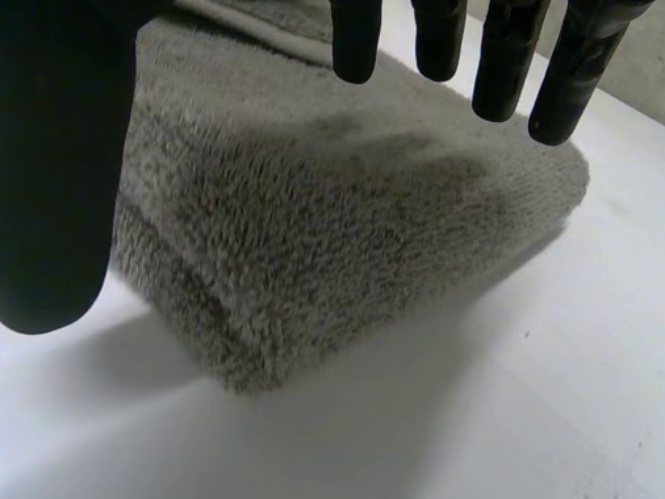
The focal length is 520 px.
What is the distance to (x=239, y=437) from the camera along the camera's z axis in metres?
0.139

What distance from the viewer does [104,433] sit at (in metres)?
0.131

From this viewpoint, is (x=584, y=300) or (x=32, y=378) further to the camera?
(x=584, y=300)

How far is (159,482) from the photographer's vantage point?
0.127m

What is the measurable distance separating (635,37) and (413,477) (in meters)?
0.619

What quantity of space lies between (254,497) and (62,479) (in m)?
0.046

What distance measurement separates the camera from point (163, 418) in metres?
0.138

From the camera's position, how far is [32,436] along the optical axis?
0.416 feet

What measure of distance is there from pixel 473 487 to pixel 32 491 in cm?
11.4

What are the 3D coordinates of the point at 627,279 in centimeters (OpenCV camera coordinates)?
(14.4, 1.4, 24.9)

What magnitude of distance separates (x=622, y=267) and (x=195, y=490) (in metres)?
0.226

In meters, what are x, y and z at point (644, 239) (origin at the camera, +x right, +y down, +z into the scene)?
(0.178, -0.006, 0.292)

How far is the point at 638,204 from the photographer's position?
1.093 ft

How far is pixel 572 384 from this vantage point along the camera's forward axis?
0.596 ft

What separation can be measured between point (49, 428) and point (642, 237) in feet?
0.990

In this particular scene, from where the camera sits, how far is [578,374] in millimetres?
186

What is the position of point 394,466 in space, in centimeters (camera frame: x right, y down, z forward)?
(1.8, 6.1, 14.4)

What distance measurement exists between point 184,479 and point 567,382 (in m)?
0.132

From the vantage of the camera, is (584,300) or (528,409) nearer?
(528,409)

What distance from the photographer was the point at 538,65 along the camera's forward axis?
58.9 cm
